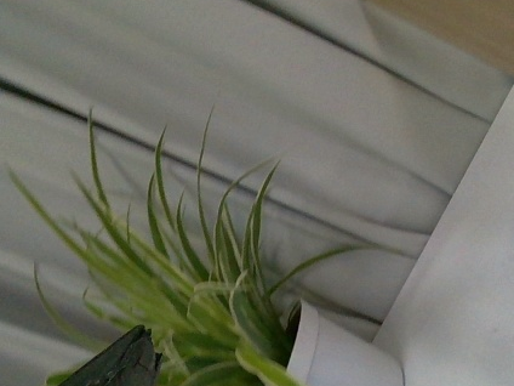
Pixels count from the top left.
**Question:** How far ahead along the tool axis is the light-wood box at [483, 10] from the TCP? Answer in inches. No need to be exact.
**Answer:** 13in

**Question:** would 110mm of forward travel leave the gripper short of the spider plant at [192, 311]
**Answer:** yes

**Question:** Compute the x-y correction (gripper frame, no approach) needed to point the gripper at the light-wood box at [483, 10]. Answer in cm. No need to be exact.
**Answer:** 13cm to the right, then 4cm up

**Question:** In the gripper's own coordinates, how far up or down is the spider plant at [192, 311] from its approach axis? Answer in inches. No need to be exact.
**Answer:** 8in down

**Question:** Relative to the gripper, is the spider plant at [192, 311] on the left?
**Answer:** yes

